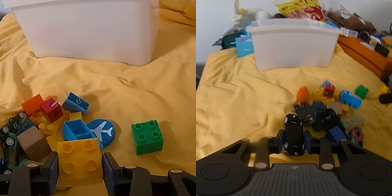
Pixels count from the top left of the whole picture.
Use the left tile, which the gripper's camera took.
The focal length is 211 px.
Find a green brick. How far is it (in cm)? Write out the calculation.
Position in the image: (146, 137)
Endpoints: (144, 122), (150, 153)
Size in pixels = √((150 − 144)² + (153 − 122)²) = 32 px
True size ≈ 3.6 cm
Depth = focal length × true size ÷ size in pixels = 211 × 3.6 ÷ 32 = 23.7 cm
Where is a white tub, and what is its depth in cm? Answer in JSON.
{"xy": [91, 14], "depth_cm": 29.3}
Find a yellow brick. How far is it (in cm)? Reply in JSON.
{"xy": [80, 162], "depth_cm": 13.2}
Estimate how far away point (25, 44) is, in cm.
48.5
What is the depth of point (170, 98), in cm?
26.8
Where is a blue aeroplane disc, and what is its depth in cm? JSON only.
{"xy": [103, 131], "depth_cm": 25.4}
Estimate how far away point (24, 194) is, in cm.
7.1
